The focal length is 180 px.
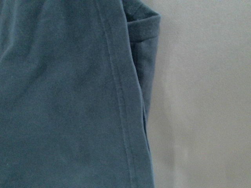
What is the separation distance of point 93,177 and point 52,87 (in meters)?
0.089

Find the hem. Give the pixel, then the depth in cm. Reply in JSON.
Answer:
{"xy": [117, 97], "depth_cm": 15.1}

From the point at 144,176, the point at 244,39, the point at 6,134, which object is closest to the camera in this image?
the point at 244,39

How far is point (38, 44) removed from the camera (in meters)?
0.165

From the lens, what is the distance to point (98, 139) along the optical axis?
0.160 m

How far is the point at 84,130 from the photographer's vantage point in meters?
0.163

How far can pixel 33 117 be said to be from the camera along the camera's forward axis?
0.574 ft

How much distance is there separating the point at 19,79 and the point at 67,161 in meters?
0.090

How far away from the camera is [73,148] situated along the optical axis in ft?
0.550

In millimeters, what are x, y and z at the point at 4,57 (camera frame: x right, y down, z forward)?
(-115, -34, 172)

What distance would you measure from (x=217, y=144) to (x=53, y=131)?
143mm

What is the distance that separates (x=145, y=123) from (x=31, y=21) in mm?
137

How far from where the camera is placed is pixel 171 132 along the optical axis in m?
0.151

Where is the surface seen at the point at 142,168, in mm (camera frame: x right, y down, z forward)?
(14, 64, 153)

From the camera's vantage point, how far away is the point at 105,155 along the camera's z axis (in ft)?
0.526

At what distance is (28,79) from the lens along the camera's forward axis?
17.1 centimetres

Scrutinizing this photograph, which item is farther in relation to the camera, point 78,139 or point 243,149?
point 78,139

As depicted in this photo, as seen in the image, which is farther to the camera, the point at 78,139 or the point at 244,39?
the point at 78,139
